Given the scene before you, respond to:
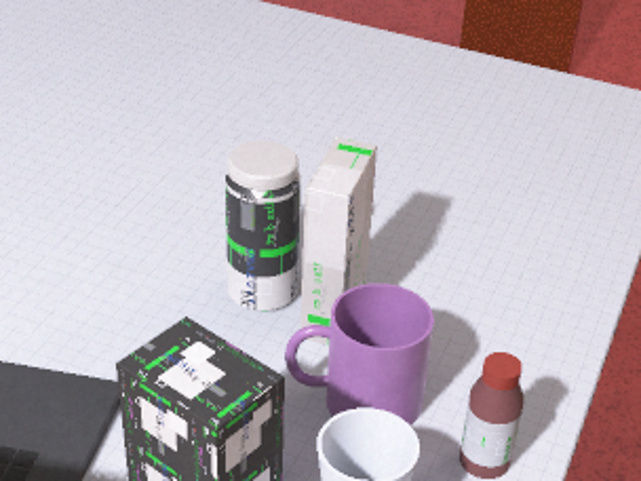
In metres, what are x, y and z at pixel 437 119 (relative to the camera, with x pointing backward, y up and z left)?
(-1.375, 0.145, -0.141)

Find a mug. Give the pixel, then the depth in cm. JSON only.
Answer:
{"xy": [367, 366], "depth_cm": 90.6}

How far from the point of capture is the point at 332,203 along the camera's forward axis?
0.948 m

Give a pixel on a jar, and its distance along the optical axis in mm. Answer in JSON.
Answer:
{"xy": [262, 224], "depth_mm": 1010}

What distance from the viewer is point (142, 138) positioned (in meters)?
1.313

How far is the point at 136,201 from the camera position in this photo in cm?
121.3

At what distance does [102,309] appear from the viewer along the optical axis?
1.071m

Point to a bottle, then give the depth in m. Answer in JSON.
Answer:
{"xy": [492, 418], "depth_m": 0.876}

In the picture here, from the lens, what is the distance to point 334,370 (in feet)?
3.078

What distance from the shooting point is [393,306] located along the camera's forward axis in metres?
0.971

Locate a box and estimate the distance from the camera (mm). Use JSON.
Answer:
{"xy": [203, 446], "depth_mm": 745}

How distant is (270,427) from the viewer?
0.781m

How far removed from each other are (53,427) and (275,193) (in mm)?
271

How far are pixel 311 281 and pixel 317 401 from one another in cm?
10.6

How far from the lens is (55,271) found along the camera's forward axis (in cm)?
111.4

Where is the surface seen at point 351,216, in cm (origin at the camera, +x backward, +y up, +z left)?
(-96.3, 2.0, -2.6)
